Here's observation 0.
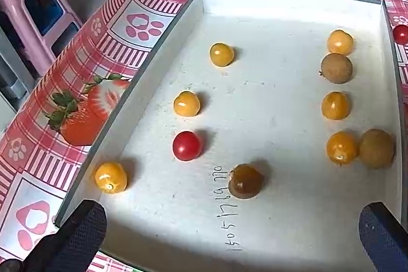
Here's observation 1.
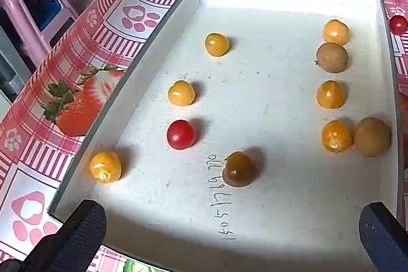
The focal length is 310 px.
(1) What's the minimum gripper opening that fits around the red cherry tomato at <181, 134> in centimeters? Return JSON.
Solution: {"estimate_cm": 2.4}
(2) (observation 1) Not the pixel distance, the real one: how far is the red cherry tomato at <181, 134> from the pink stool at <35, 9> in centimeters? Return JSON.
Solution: {"estimate_cm": 137.3}
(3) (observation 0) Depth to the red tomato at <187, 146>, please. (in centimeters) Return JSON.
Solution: {"estimate_cm": 21.0}
